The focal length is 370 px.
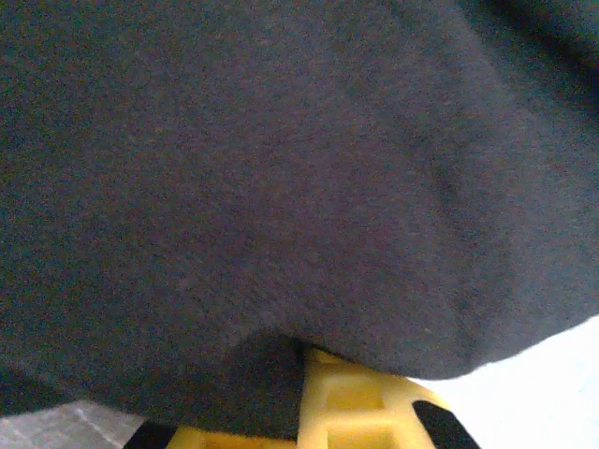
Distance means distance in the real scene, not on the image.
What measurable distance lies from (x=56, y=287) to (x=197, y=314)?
0.088 ft

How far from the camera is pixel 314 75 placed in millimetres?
94

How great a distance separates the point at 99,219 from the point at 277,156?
41 mm

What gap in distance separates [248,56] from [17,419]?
97 mm

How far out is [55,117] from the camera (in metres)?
0.075

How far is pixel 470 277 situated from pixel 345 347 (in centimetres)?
4.2

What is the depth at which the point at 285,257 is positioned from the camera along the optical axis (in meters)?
0.082

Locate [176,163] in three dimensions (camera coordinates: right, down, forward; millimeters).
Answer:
(-26, -14, 80)

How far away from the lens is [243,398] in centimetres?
7.1

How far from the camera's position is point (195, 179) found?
81 mm

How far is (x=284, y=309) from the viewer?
0.256 ft

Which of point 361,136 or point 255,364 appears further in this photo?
point 361,136

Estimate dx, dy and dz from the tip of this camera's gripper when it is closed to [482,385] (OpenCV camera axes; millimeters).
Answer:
(65, 22, 35)

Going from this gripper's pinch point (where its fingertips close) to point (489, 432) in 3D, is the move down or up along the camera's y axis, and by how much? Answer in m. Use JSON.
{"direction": "down", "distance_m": 0.041}

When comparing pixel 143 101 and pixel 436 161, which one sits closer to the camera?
pixel 143 101

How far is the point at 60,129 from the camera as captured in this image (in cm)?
7.5

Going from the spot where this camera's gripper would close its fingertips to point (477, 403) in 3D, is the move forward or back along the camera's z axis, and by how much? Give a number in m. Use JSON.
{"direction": "forward", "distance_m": 0.036}

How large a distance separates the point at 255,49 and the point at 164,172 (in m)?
0.038

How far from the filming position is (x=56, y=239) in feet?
0.234

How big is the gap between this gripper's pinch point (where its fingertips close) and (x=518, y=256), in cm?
7.0

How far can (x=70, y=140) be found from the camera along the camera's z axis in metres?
0.076

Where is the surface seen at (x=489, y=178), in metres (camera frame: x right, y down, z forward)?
(0.058, -0.014, 0.108)

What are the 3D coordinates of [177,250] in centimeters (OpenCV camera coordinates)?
(-2.4, 0.5, 7.6)

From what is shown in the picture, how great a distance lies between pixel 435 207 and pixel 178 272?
6.8cm
